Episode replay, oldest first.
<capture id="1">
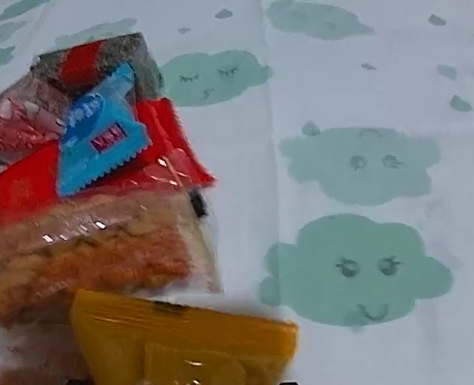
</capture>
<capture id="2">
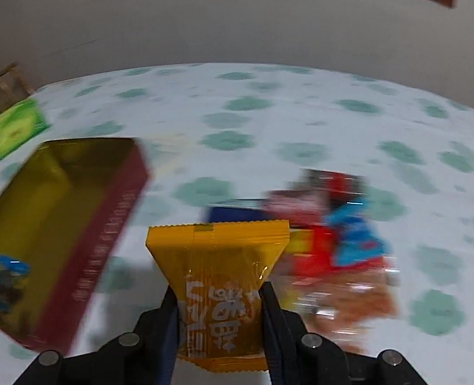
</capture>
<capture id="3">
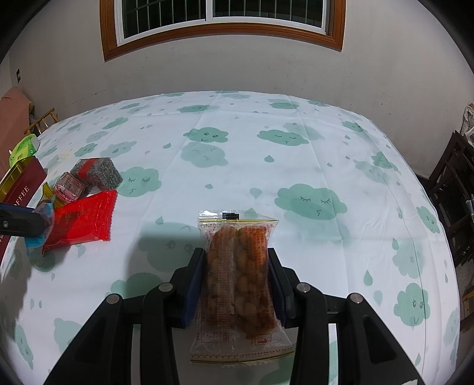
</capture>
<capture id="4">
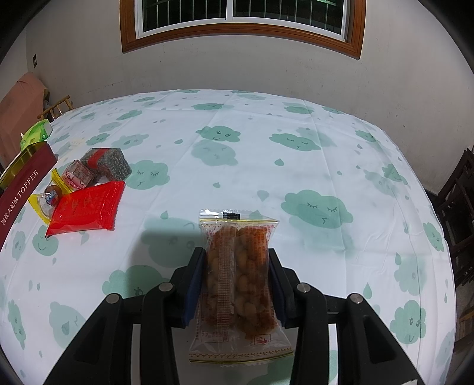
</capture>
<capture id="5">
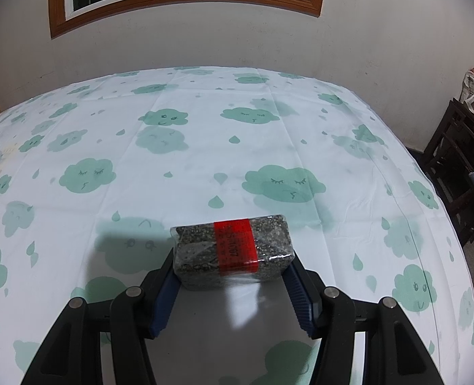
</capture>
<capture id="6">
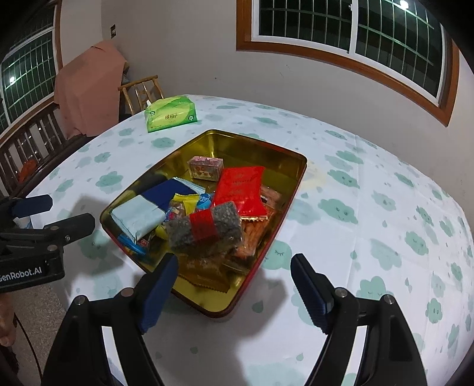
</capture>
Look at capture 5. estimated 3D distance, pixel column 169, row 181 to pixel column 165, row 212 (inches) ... 1.2
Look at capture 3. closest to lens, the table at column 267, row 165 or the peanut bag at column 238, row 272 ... peanut bag
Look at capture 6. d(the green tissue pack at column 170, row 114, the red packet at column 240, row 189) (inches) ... 13.3
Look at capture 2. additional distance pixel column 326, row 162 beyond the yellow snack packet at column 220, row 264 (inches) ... 8.0
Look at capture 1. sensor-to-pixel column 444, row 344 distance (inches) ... 5.2
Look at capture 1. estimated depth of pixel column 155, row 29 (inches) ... 11.1
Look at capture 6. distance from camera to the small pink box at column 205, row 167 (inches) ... 10.3
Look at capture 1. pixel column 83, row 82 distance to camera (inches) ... 8.0
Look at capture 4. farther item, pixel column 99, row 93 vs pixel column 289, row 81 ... pixel column 99, row 93
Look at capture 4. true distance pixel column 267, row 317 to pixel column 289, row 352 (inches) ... 1.1
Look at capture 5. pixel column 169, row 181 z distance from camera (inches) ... 6.6
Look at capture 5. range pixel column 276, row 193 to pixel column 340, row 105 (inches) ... 10.9
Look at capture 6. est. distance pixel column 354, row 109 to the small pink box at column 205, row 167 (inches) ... 43.6
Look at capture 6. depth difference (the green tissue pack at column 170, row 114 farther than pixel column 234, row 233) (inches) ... 10.3
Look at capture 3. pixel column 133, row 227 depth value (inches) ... 5.7
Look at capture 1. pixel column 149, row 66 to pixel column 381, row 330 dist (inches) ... 6.3
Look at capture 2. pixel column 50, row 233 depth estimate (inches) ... 10.3
